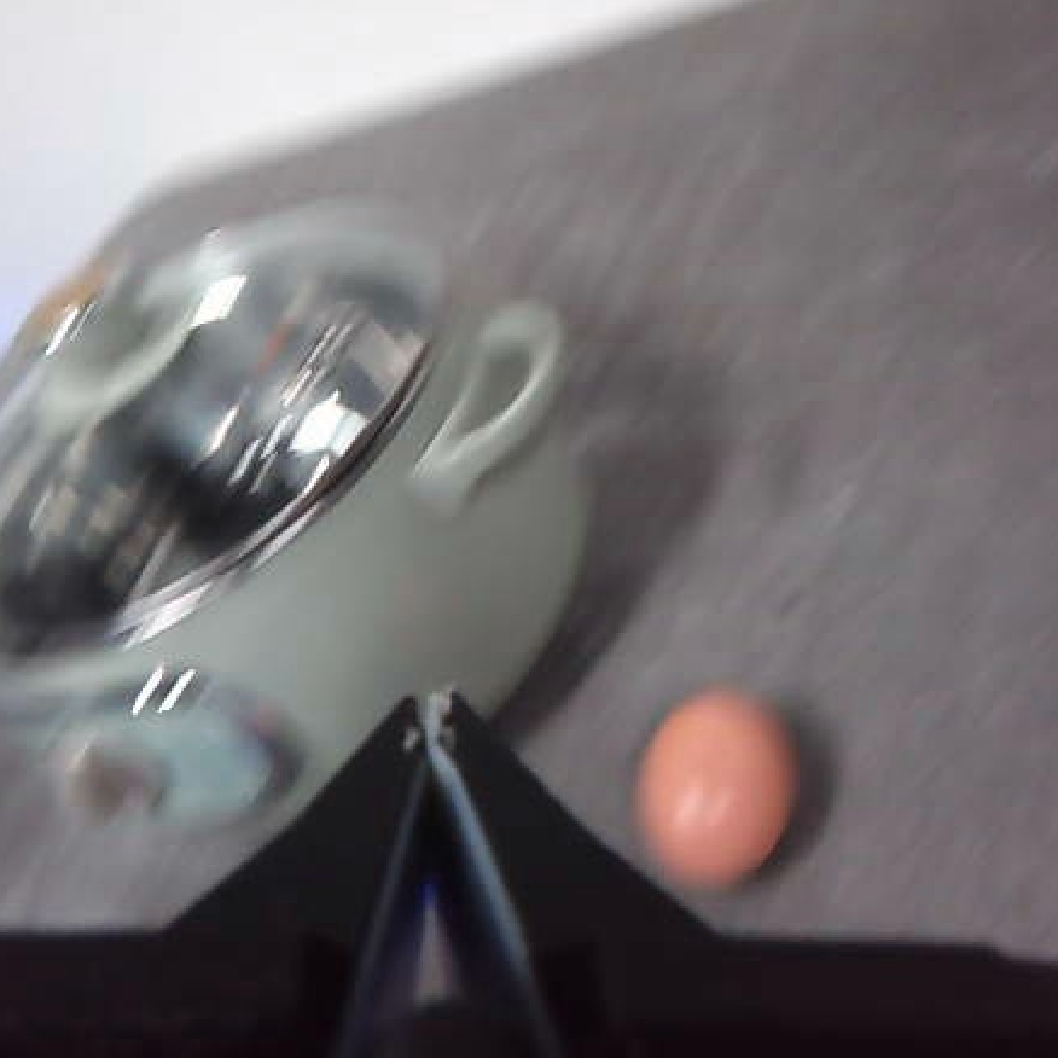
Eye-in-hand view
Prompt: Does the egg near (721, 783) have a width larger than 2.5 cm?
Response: Yes

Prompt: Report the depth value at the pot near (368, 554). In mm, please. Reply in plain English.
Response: The pot near (368, 554) lies at roughly 336 mm from the camera.

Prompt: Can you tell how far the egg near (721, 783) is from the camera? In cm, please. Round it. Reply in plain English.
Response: Looking through the camera, the egg near (721, 783) is about 31 cm away.

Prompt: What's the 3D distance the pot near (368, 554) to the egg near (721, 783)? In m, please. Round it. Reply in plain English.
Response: From the pot near (368, 554) to the egg near (721, 783) it is 0.12 m.

